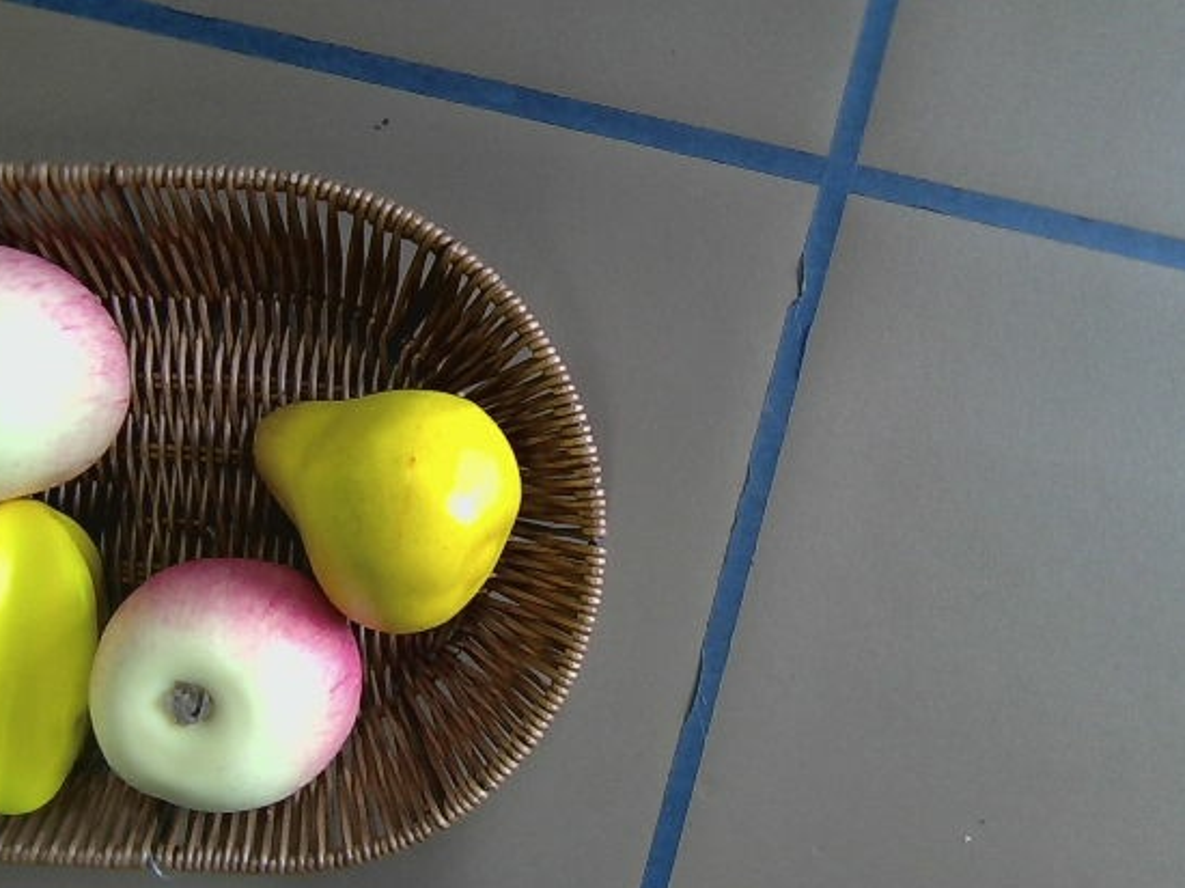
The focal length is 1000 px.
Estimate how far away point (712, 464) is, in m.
0.360
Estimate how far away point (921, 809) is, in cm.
37.6
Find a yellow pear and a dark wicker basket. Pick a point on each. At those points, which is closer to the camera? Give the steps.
Yellow pear: pixel (397, 483), depth ≈ 28.3 cm
Dark wicker basket: pixel (259, 289), depth ≈ 34.5 cm
Comparison: 28.3 < 34.5
Closer: yellow pear
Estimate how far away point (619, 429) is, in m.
0.358
